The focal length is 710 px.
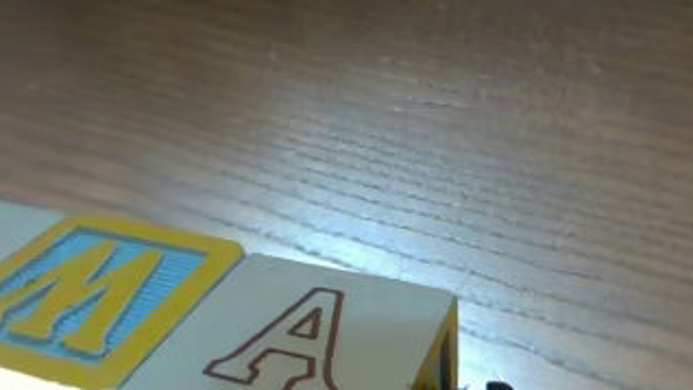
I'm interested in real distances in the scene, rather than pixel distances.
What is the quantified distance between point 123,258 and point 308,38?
12.9 centimetres

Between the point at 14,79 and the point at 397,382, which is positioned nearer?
the point at 397,382

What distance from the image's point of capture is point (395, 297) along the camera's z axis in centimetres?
9.8

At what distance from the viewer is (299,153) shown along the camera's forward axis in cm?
23.3

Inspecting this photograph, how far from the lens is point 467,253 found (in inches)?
8.77

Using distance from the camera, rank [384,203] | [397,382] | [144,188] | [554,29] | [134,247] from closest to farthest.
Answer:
[397,382] → [134,247] → [554,29] → [384,203] → [144,188]

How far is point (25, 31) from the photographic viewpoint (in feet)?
0.829

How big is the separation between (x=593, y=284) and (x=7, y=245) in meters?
0.161

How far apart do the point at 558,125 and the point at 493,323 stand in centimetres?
6.7

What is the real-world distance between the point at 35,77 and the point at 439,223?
0.472 ft

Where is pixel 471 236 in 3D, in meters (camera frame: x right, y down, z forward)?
(0.040, 0.013, 0.221)

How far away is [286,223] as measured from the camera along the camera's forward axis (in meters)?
0.238

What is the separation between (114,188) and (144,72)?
0.134 ft

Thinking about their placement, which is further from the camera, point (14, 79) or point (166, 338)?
point (14, 79)

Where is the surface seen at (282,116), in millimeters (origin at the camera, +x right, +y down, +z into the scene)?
(-19, -25, 232)

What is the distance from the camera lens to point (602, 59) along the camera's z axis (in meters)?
0.202

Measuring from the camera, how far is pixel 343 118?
0.744 feet

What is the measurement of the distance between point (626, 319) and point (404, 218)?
0.077 meters

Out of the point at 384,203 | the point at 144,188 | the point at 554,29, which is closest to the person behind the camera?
the point at 554,29

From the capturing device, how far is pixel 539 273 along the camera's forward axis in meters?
0.217

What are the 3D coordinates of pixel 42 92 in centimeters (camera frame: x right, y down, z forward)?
(-10.0, -3.5, 25.5)

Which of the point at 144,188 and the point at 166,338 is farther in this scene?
the point at 144,188

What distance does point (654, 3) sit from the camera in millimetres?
195
